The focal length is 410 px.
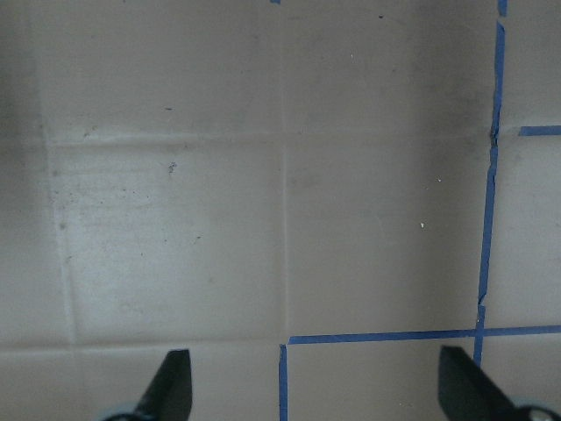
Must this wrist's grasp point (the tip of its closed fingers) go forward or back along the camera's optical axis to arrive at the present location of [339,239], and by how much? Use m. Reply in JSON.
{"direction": "forward", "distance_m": 0.303}

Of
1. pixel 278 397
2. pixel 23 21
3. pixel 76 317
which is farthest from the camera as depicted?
pixel 278 397

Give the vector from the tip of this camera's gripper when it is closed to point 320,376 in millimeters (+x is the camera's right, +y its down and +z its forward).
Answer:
(31, 146, 334)

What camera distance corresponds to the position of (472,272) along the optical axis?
0.48 meters

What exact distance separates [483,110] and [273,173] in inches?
9.44

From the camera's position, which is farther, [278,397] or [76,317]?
[278,397]

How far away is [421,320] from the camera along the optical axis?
1.591ft

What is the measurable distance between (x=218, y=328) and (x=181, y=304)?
0.169 ft

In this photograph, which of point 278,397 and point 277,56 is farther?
point 278,397

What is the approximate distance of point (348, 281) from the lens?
18.59 inches

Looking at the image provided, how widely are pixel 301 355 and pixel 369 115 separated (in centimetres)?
29.1

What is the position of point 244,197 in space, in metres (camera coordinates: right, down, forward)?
(-0.046, -0.011, 0.449)

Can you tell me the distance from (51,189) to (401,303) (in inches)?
16.36

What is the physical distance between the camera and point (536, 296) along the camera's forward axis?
1.592 feet

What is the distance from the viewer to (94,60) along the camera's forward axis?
0.42m

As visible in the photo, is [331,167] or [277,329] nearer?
[331,167]

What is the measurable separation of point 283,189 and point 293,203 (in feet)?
0.07

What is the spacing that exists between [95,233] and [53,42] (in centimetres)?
20.3

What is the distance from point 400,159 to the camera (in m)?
0.45

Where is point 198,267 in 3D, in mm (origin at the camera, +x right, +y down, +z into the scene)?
(-100, 69, 462)

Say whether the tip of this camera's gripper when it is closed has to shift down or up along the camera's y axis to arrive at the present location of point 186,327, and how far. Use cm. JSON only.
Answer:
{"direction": "down", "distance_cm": 8.0}

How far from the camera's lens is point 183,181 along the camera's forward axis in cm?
44.3

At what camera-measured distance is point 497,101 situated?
1.444ft

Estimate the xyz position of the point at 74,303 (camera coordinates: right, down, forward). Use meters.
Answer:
(-0.242, 0.109, 0.462)

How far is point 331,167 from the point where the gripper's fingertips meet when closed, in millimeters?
308

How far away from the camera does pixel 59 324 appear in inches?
18.30

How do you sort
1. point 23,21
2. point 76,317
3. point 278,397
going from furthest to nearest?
point 278,397 > point 76,317 > point 23,21
